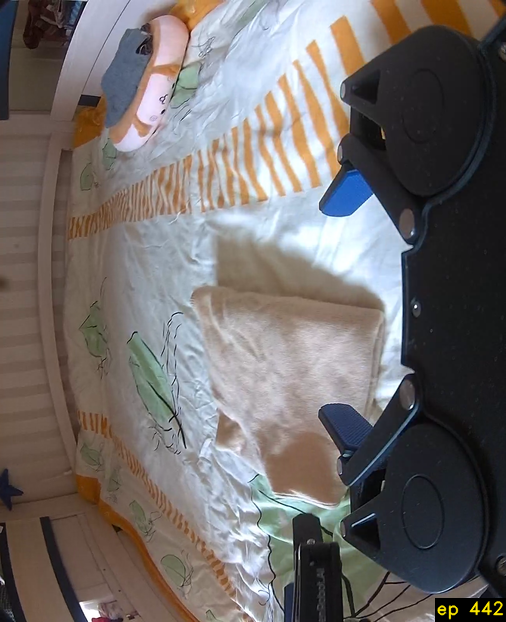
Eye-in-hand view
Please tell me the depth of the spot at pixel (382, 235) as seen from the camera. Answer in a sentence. The camera is 7.4in from the spot at pixel (382, 235).
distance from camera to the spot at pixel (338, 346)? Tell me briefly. Roughly 8.5in from the viewpoint.
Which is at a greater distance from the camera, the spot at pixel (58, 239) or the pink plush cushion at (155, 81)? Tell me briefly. Looks like the spot at pixel (58, 239).
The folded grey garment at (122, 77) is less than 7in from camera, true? No.
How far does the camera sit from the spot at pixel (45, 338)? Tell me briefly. 41.5in or so.
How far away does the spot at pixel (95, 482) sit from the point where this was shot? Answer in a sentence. I'd estimate 42.5in.
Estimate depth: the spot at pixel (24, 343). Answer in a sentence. Its depth is about 40.0in.
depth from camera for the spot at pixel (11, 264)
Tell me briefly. About 37.5in from the camera.
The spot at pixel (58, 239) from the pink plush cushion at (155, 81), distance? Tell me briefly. Approximately 39.5in.
